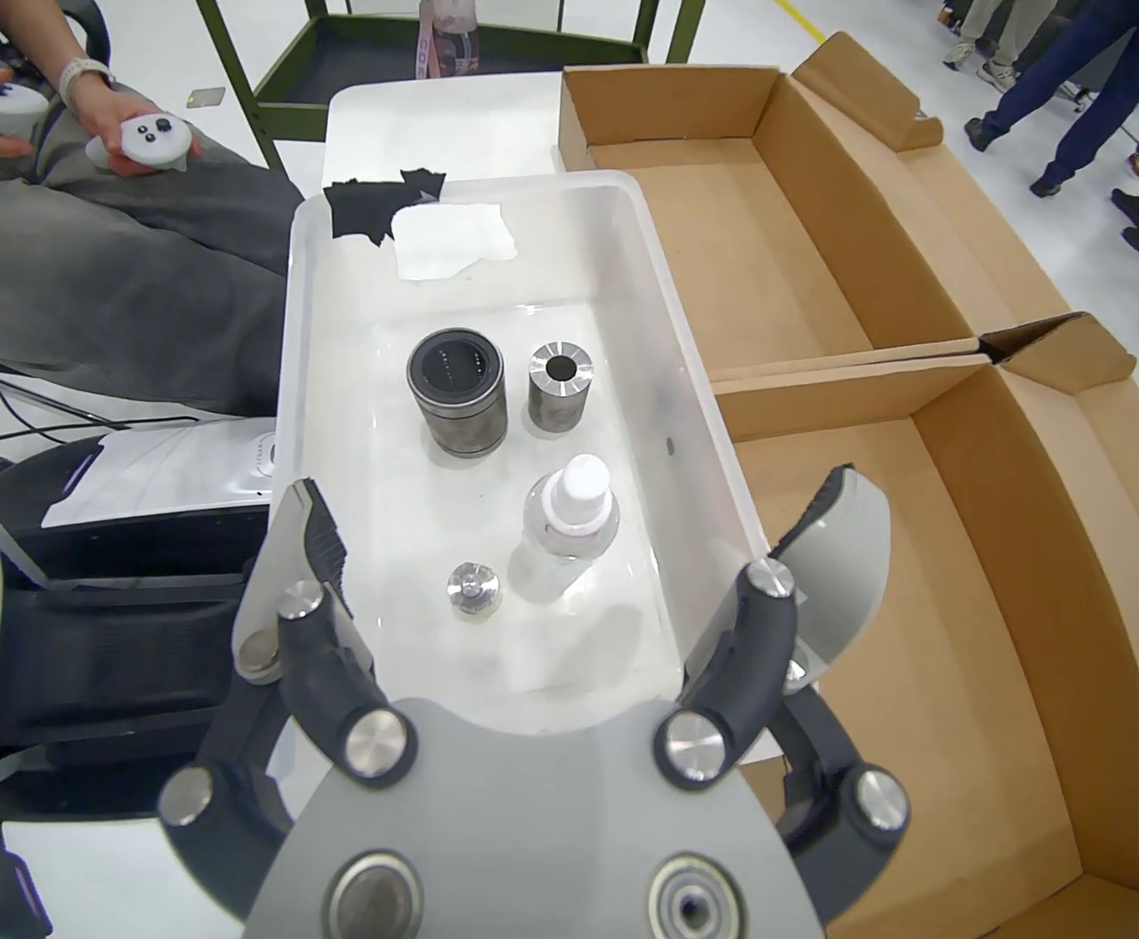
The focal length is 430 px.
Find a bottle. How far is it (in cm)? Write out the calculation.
Location: (456, 24)
Opposite edges: (434, 38), (478, 35)
Size in pixels = √((478 − 434)² + (38 − 35)²) = 44 px
Real size ≈ 7.4 cm
Distance = focal length × real size ÷ size in pixels = 430 × 7.4 ÷ 44 = 72.3 cm
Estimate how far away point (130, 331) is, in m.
0.43
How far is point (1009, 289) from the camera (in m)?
0.38
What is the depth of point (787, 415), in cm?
27.0
